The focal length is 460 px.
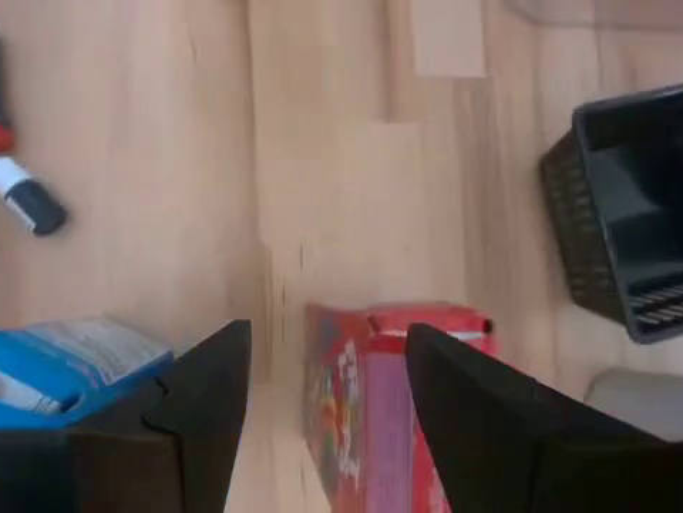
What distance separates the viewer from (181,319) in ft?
0.762

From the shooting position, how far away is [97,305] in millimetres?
224

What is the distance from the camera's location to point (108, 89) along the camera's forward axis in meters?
0.234

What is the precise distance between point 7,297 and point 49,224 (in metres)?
0.045

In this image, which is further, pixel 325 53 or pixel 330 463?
pixel 325 53

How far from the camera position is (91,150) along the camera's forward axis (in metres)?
0.230

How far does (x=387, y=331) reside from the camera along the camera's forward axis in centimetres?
12.8

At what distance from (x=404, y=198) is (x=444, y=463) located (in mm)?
187

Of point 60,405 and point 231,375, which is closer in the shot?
point 231,375

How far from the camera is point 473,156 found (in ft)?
0.886

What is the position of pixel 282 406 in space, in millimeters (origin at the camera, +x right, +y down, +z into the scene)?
(-31, 79, 239)

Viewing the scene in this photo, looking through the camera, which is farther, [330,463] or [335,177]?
[335,177]

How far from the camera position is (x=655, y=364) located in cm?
28.2

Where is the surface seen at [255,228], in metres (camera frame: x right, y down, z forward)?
(-0.046, -0.015, 0.243)

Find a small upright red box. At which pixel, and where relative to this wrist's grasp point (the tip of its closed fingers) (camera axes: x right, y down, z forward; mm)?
(392, 392), offset (14, 17, 14)

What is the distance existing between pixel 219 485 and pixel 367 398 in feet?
0.186

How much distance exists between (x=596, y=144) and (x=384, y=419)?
0.223 metres

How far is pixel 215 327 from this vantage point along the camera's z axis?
0.235 metres
